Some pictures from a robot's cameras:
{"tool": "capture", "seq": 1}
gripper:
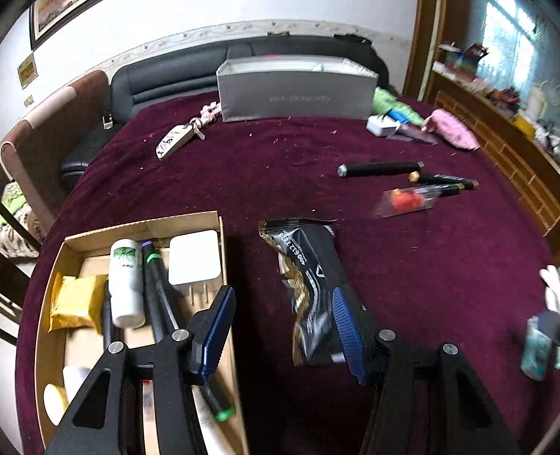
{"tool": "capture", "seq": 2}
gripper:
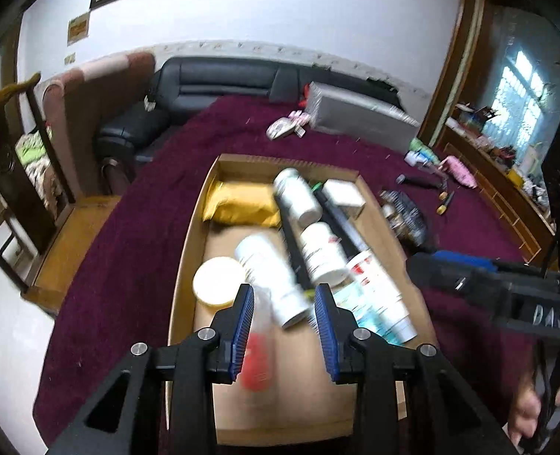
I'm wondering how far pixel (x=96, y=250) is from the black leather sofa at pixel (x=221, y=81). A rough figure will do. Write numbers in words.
One hundred forty-two centimetres.
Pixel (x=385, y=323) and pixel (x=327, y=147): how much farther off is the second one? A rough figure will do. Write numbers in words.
Twenty-eight centimetres.
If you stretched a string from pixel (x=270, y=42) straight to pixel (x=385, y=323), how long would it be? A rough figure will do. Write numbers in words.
One hundred seventy-eight centimetres.
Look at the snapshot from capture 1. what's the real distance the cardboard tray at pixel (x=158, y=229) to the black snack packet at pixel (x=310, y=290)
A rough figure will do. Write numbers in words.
Fifteen centimetres.
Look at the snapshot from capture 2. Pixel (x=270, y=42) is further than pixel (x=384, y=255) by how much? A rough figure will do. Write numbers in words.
One hundred centimetres.
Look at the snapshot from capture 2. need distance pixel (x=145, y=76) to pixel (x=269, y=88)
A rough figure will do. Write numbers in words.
Ninety centimetres.
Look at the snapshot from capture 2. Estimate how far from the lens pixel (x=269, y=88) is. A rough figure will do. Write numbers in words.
One hundred twenty-six centimetres.
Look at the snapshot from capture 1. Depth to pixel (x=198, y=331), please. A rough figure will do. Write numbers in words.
Eight centimetres.
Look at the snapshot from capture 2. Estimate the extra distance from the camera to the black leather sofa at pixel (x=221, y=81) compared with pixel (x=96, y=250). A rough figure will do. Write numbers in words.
One hundred three centimetres.
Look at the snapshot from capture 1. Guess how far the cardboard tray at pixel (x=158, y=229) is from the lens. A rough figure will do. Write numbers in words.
Nineteen centimetres.
